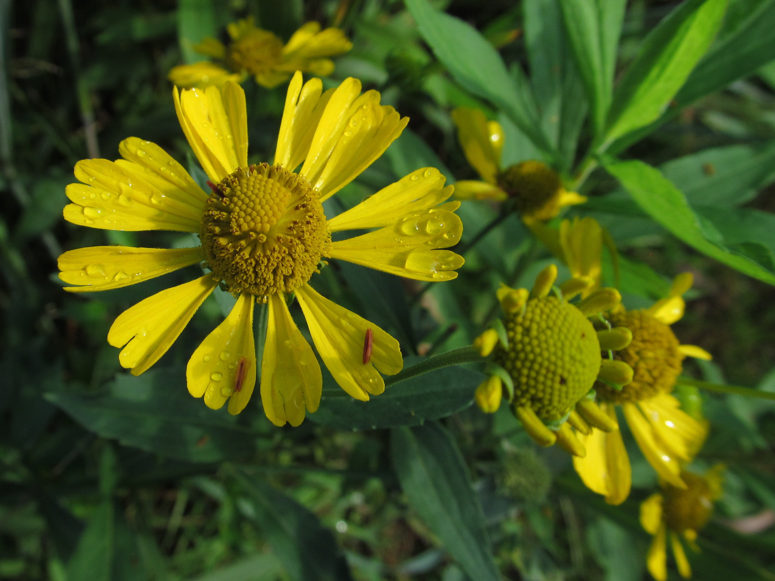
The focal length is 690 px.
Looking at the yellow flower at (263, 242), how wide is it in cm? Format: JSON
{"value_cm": 4.1}
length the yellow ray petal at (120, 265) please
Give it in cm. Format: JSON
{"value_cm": 1.4}
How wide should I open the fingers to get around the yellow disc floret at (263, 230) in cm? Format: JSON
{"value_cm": 1.3}
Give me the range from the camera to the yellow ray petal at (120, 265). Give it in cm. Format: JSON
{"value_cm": 6.9}
